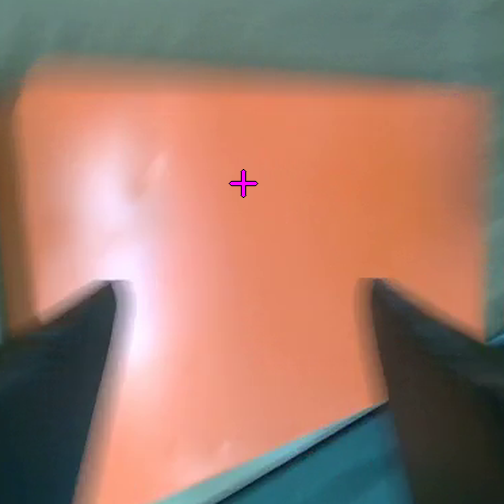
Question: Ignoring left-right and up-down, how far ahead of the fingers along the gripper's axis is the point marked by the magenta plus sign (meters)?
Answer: Counting only the direction the gripper points, the point marked by the magenta plus sign is ahead of the jaw tips by 0.107 metres.

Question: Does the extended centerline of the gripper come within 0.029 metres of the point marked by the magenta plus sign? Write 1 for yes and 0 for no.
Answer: 0

